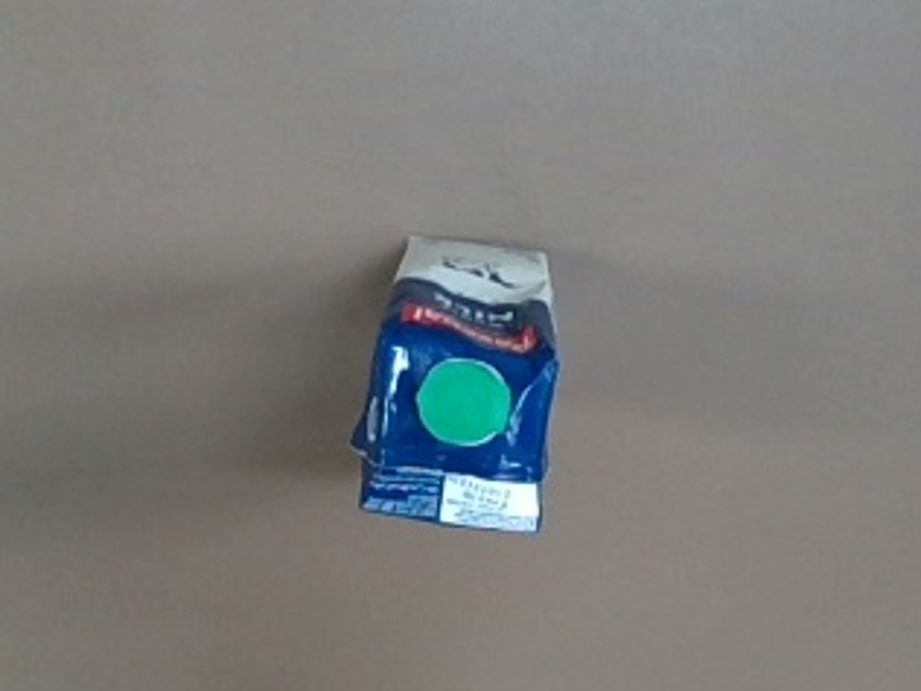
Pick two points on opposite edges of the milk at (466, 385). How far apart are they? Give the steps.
Actual span ≈ 6.9 cm
Edges: (372, 374), (551, 395)
Apparent span = √((551 - 372)² + (395 - 374)²) = 180 px
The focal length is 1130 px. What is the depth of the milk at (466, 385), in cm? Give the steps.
Depth = focal length · actual span / apparent span = 1130 · 6.9 / 180 = 43.3 cm
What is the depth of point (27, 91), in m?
0.59
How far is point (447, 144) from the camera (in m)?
0.60
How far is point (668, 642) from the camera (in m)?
0.66
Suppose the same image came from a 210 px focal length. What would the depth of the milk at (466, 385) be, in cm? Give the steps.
Depth = focal length · actual span / apparent span = 210 · 6.9 / 180 = 8.1 cm
